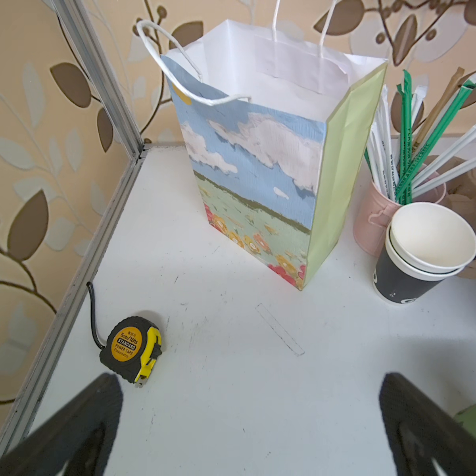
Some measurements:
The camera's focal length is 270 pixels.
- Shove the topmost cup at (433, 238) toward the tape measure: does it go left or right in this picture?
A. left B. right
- A.
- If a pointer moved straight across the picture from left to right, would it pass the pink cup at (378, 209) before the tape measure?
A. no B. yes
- A.
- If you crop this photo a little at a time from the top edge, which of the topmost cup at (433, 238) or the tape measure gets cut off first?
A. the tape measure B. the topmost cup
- B.
